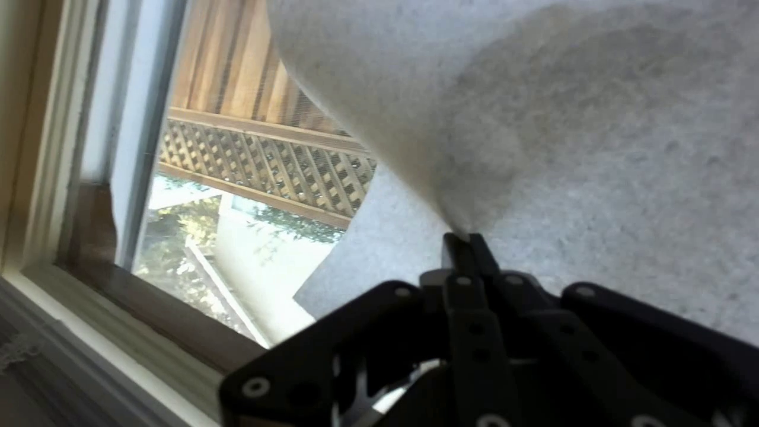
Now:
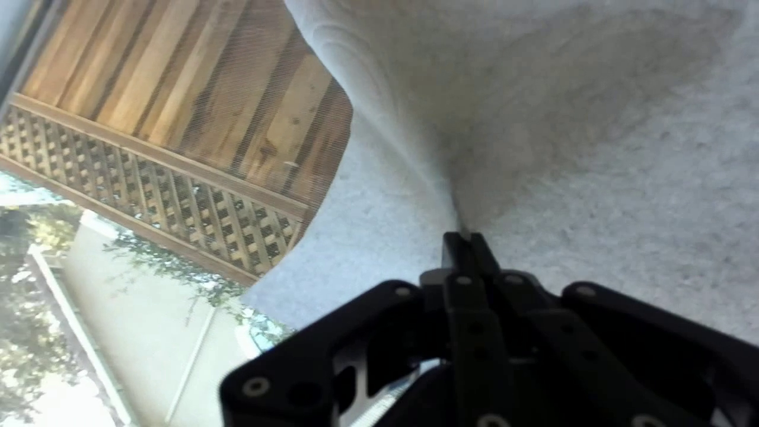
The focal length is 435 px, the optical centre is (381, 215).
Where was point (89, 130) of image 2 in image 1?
[216, 123]
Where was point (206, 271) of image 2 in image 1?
[336, 230]
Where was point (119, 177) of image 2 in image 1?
[248, 159]
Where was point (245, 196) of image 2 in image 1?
[360, 154]
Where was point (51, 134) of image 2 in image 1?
[187, 133]
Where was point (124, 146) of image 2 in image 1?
[247, 131]
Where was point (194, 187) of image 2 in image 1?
[313, 155]
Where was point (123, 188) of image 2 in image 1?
[252, 168]
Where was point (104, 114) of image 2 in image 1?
[225, 105]
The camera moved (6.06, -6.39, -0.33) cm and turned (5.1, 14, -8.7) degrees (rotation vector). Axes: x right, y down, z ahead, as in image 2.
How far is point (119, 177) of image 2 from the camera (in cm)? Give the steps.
Match in image 1: (248, 159)
Lens distortion: small
Corrected for the turn = (248, 159) rotated by (-5.1, -14, 8.7) degrees = (131, 164)
Shift in y = 164 - 177 = -13 px
Pixels from centre = 164 - 215 = -51 px
Depth = (focal length · move down - pixels from centre · move ahead) / shift = (435 · (-6.39) - (-51) · (-0.33)) / (-13) = (-2779.65 - 16.83) / (-13) = -2796.48 / (-13) = 215.1 cm
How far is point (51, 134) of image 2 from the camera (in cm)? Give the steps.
Match in image 1: (187, 133)
Lens distortion: small
Corrected for the turn = (187, 133) rotated by (-5.1, -14, 8.7) degrees = (61, 122)
Shift in y = 122 - 134 = -12 px
Pixels from centre = 122 - 215 = -93 px
Depth = (focal length · move down - pixels from centre · move ahead) / shift = (435 · (-6.39) - (-93) · (-0.33)) / (-12) = (-2779.65 - 30.69) / (-12) = -2810.34 / (-12) = 234.2 cm
